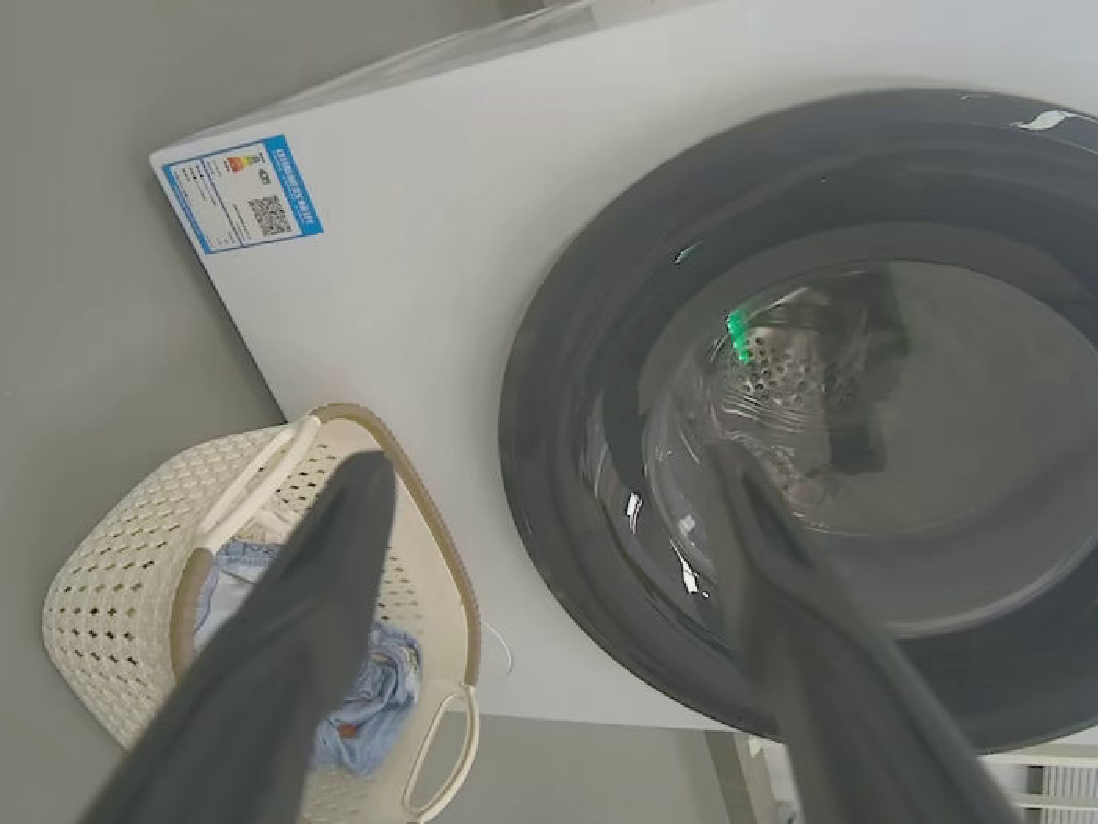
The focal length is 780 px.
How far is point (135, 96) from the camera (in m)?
0.530
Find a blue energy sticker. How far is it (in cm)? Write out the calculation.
Location: (237, 187)
Edge pixels: (229, 149), (253, 243)
Apparent span = √((253 - 229)² + (243 - 149)²) = 97 px
Actual span ≈ 6.3 cm
Distance = focal length × actual span / apparent span = 780 × 6.3 / 97 = 50.7 cm
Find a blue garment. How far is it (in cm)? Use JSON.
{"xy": [362, 727], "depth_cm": 53.3}
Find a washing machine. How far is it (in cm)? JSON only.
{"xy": [1039, 215], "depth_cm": 38.1}
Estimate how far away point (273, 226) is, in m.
0.510
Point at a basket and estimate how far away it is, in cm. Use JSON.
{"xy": [231, 489], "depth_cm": 41.6}
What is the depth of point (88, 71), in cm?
49.8
